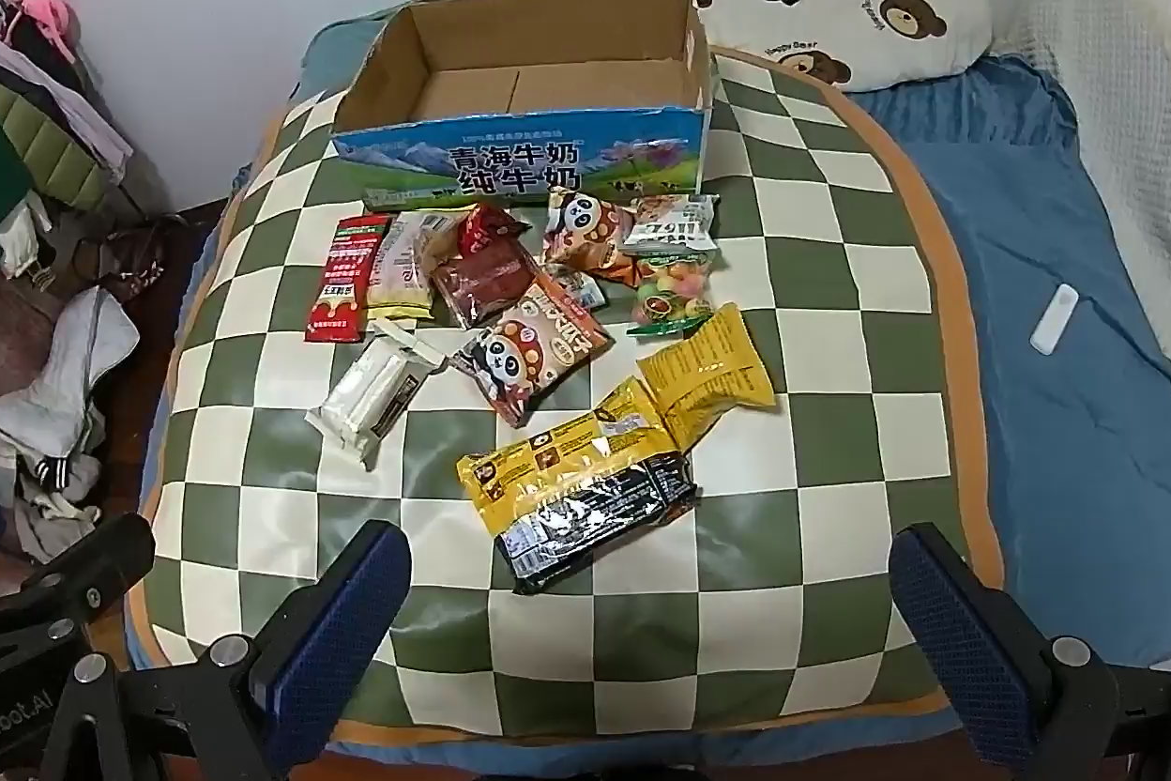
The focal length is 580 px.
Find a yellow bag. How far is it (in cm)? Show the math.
Location: (705, 375)
Edge pixels: (654, 401), (758, 353)
Span in the image = √((758 - 654)² + (401 - 353)²) = 115 px
True span ≈ 9.8 cm
Depth = focal length · true span / span in the image = 580 · 9.8 / 115 = 49.4 cm
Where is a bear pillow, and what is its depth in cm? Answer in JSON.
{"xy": [888, 23], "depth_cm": 107.6}
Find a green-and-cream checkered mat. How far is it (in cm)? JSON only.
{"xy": [803, 455], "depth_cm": 48.6}
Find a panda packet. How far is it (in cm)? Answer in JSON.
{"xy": [531, 357], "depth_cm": 51.4}
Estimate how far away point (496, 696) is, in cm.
44.0
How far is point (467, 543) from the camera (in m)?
0.467
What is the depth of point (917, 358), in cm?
52.3
